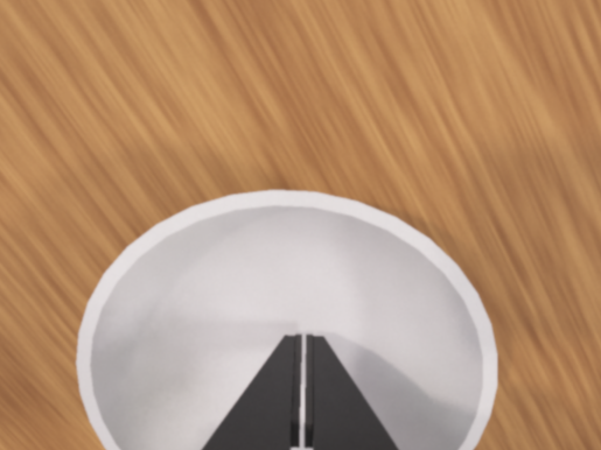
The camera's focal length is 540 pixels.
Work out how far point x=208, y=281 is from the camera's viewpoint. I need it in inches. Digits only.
5.4
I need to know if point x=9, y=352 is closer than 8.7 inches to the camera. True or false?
true
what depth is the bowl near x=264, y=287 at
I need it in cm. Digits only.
13.9
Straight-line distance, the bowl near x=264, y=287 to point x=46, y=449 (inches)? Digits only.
3.6
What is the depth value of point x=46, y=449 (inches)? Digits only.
6.5
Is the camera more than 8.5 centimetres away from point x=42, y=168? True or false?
true
